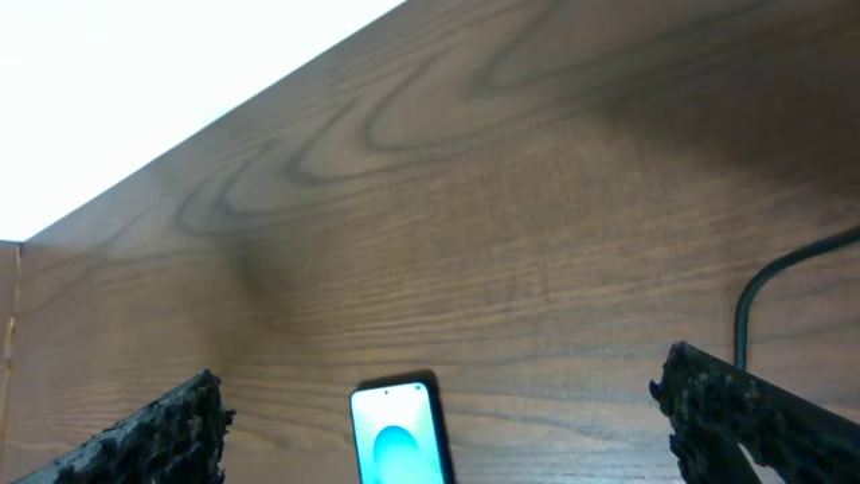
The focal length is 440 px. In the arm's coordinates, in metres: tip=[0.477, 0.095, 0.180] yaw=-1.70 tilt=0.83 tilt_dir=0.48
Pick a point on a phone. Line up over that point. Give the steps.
Phone: at (395, 404)
Spot straight below the gripper: (598, 363)
Error right in the picture ≈ -0.138 m
Error up in the picture ≈ -0.033 m
Picture right, in the arm's axes = (cos(yaw), sin(yaw)) = (cos(-1.70), sin(-1.70)) = (-0.129, -0.992)
Picture up, in the arm's axes = (-sin(yaw), cos(yaw)) = (0.992, -0.129)
Move = error right × picture right + error up × picture up = -0.138 × (-0.129, -0.992) + (-0.033) × (0.992, -0.129) = (-0.015, 0.141) m
Target = tip + move = (0.477, 0.095) + (-0.015, 0.141) = (0.462, 0.236) m
Distance to move = √((-0.015)² + 0.141²) = 0.142 m
Lined up already (within 0.02 m)? 0.142 ≥ 0.02, so no
